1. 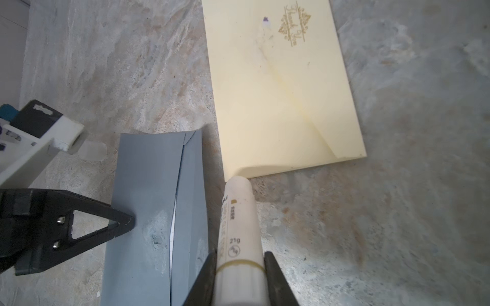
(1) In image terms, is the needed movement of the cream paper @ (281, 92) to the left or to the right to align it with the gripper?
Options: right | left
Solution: left
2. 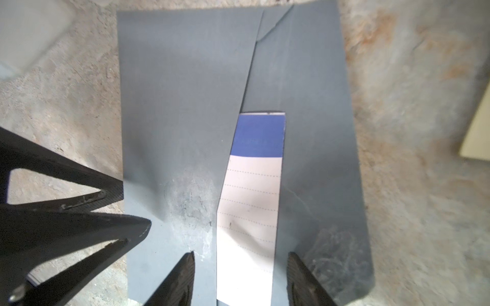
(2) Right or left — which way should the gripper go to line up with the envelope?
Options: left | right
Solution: left
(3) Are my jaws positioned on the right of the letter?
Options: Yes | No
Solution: No
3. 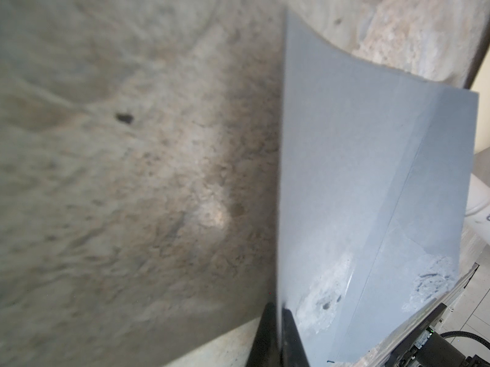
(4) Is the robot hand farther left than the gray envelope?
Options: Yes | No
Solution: Yes
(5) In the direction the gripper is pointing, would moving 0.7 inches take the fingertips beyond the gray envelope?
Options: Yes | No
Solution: No
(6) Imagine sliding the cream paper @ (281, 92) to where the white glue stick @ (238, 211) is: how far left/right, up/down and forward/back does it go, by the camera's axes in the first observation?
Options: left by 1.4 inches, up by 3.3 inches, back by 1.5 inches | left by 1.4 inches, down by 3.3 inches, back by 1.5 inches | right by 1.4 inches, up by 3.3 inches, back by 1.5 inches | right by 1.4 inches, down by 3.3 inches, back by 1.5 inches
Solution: left by 1.4 inches, down by 3.3 inches, back by 1.5 inches
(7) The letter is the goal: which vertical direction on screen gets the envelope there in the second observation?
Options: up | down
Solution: down
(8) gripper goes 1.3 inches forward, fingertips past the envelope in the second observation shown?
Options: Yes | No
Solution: No
